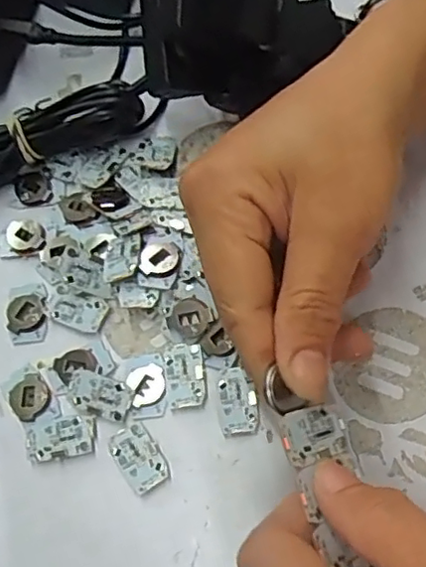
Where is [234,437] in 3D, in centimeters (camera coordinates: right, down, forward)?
(1.1, 7.0, 26.5)

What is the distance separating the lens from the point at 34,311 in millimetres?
305

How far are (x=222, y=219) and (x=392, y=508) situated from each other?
0.340 ft

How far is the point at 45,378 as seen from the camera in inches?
11.55

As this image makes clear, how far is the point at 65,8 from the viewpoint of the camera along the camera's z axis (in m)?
0.352

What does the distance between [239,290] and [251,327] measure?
13 millimetres

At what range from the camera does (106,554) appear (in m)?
0.255

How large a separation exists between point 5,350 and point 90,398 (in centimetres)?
5.3

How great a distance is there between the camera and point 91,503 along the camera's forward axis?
0.870ft

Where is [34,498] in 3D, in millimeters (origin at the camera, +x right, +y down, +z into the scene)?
(-77, 96, 270)

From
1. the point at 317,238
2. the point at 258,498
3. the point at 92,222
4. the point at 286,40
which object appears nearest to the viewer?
the point at 317,238

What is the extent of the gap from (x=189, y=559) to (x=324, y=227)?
15.3 centimetres

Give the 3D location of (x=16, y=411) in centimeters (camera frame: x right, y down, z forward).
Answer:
(-8.7, 6.0, 28.6)

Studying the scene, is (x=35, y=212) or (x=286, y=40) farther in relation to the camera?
(x=35, y=212)

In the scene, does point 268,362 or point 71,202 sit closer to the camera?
point 268,362

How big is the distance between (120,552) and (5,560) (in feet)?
0.160

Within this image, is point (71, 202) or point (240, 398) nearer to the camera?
point (240, 398)

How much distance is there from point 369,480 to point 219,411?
73mm

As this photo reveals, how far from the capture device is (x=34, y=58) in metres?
0.364

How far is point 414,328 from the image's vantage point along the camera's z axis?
0.269 metres

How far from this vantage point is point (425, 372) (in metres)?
0.259

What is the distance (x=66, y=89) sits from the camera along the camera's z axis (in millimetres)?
365

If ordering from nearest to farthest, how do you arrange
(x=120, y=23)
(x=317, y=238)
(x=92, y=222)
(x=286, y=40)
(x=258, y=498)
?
(x=317, y=238) → (x=258, y=498) → (x=286, y=40) → (x=92, y=222) → (x=120, y=23)
